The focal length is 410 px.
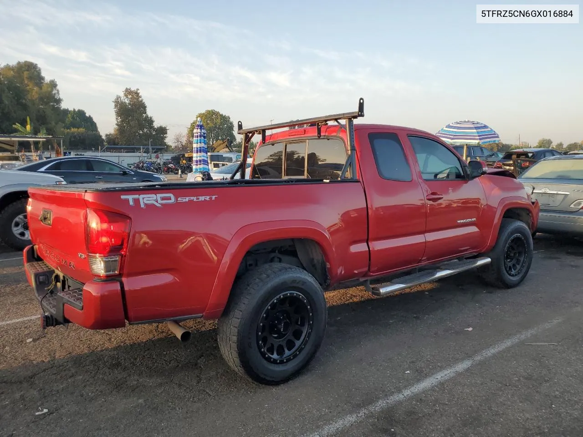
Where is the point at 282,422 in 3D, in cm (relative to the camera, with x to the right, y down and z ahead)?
(-6, 127, 259)

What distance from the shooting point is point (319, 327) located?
321cm

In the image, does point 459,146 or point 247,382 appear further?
point 459,146

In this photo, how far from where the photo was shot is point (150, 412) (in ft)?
8.79

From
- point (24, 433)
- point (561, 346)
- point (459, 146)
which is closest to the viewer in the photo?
point (24, 433)

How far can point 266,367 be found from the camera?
294 cm

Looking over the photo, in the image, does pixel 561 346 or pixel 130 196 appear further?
pixel 561 346

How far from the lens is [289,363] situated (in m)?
3.08

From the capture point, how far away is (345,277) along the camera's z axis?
3.60 m

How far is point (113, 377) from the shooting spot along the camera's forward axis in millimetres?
3123

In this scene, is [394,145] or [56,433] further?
[394,145]

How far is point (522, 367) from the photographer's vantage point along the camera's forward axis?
326 centimetres

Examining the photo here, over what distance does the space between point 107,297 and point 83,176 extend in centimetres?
908

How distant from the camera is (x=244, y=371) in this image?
2.85 metres

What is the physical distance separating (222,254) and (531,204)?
15.1 feet

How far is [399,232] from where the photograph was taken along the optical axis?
3920 mm

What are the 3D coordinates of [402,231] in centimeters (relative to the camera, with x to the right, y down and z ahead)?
(105, 12, 394)

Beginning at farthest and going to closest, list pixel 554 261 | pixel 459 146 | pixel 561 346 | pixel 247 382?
1. pixel 459 146
2. pixel 554 261
3. pixel 561 346
4. pixel 247 382

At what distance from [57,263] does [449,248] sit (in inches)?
147

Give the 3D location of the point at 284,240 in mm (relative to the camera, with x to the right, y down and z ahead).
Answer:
(-56, 172, 3291)

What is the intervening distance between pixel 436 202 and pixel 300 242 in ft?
5.45

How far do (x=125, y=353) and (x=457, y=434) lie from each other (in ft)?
8.55

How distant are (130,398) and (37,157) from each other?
2506 cm
